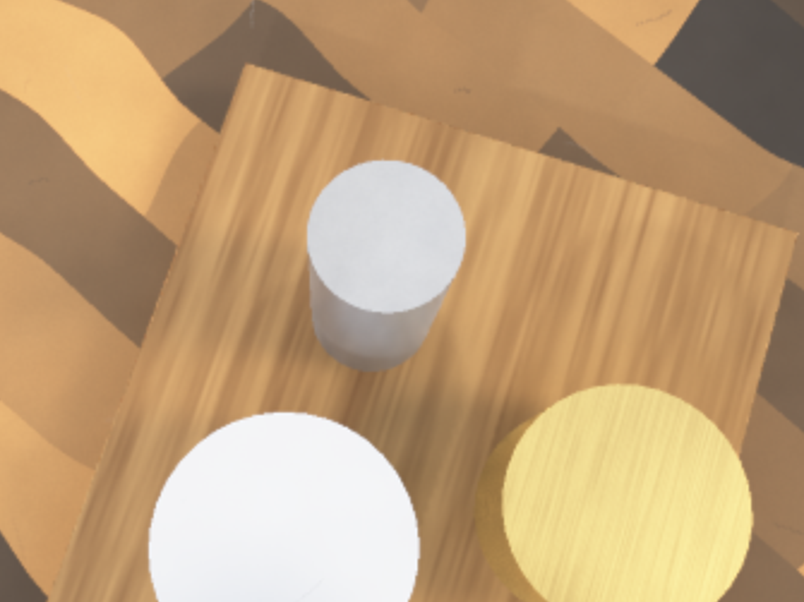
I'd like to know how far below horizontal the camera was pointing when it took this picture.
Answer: approximately 75 deg
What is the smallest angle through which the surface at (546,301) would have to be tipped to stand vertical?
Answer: approximately 90 deg
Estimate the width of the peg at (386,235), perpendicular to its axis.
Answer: approximately 0.028 m
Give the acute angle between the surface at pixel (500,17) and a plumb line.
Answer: approximately 90 deg
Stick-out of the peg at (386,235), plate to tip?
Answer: approximately 0.059 m
